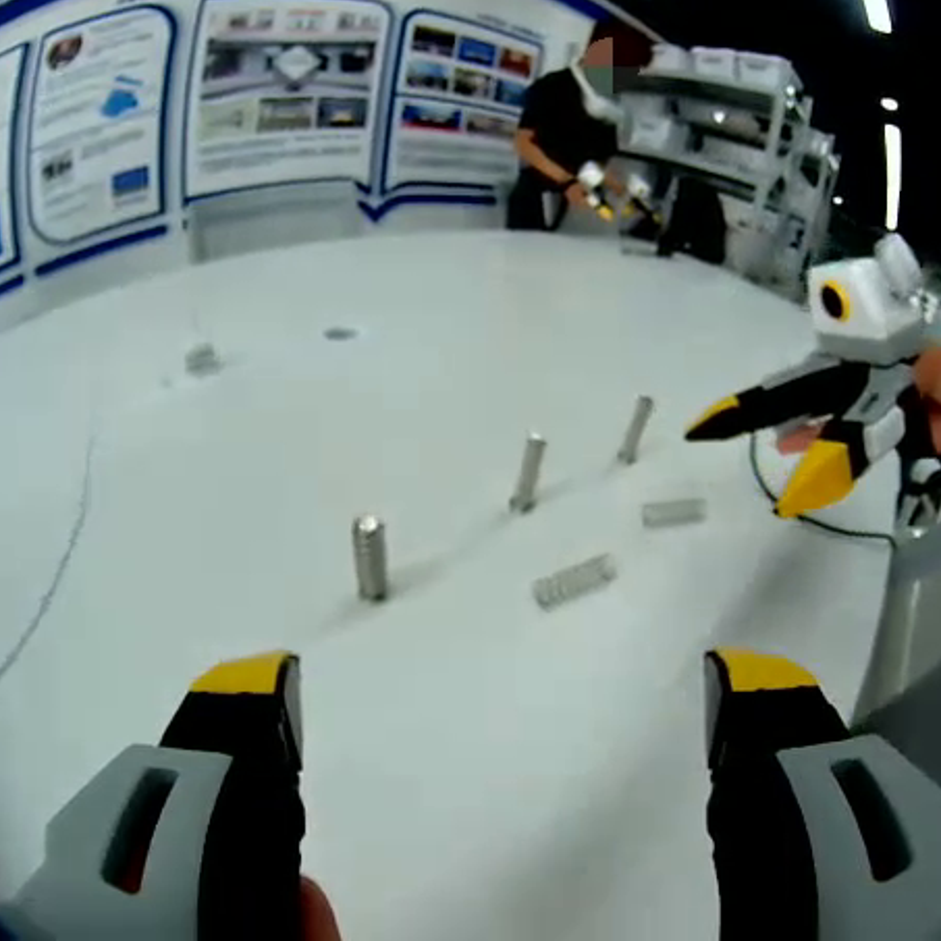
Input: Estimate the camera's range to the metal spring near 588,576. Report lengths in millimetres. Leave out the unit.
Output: 249
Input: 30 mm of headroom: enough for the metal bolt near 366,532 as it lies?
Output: no
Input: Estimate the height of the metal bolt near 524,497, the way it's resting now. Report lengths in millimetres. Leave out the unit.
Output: 55
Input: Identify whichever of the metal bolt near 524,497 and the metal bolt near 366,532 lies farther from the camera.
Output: metal bolt near 524,497
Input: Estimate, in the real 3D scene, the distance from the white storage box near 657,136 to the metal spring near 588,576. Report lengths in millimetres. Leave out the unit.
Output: 2811
